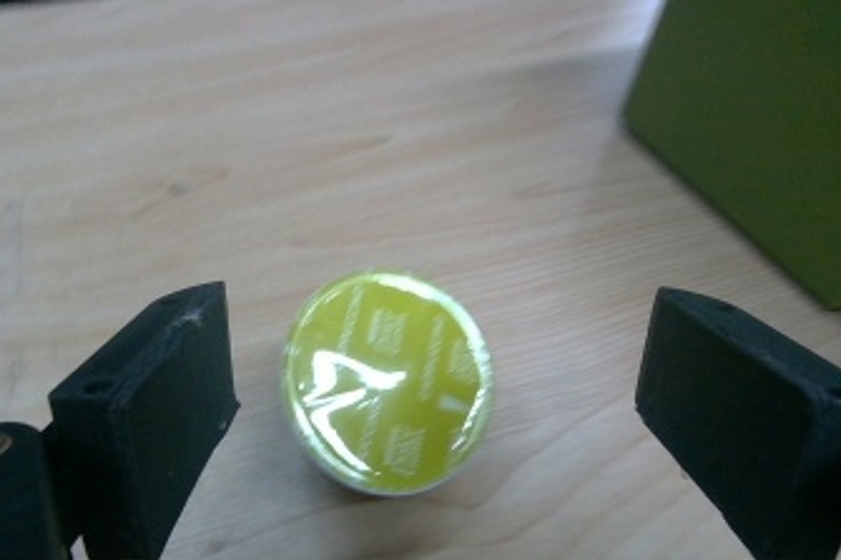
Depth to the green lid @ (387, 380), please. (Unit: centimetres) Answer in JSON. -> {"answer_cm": 12.9}
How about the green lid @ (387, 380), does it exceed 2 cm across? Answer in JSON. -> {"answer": true}
